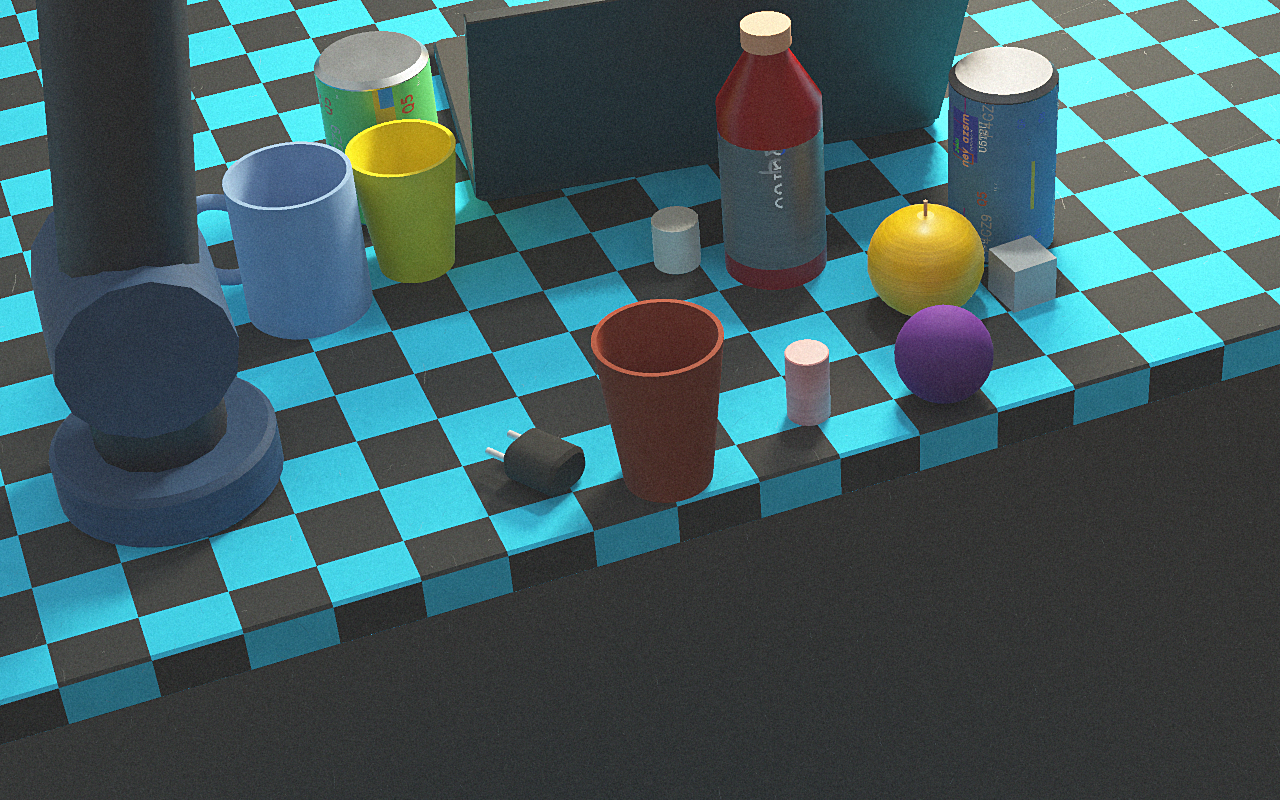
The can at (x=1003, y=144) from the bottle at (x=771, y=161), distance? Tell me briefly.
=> I get 14 cm.
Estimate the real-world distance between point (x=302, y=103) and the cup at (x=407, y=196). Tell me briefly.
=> roughly 28 cm
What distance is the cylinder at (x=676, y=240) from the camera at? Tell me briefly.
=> 153 cm, roughly.
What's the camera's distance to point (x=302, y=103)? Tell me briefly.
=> Looks like 175 cm.
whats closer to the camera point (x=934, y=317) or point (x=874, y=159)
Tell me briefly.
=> That would be point (x=934, y=317).
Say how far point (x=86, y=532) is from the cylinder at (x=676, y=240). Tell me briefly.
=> They're about 41 cm apart.
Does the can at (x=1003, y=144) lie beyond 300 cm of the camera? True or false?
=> false
